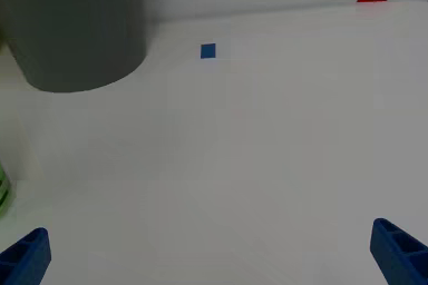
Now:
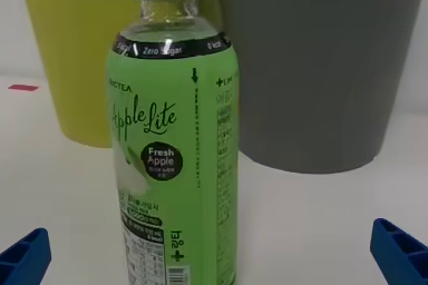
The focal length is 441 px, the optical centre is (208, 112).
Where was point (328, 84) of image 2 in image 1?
[70, 18]
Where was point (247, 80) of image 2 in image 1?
[9, 27]
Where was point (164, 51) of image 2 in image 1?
out of view
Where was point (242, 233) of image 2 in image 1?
[24, 149]
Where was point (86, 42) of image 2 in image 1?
out of view
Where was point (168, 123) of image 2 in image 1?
out of view
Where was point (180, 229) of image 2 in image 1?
out of view
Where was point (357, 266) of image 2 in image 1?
[105, 151]
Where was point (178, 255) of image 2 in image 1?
out of view
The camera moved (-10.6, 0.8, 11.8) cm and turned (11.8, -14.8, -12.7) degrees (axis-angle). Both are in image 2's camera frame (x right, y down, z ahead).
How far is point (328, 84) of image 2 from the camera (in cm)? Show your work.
Match in image 1: (70, 18)
Lens distortion: small
Corrected for the turn = (70, 18) rotated by (-11.8, 14.8, 12.7) degrees = (202, 98)
Parallax in x = 202 − 328 = -126 px
Pixels from centre = 202 − 208 = -6 px
Depth = (focal length × move right − pixels from centre × move ahead) / parallax = (441 × (-10.6) − (-6) × 11.8) / (-126) = (-4674.6 − (-70.8)) / (-126) = -4603.8 / (-126) = 36.5 cm
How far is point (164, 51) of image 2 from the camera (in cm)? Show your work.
Match in image 1: out of view, so can't triangulate
Depth by eye ≈ 18.0 cm
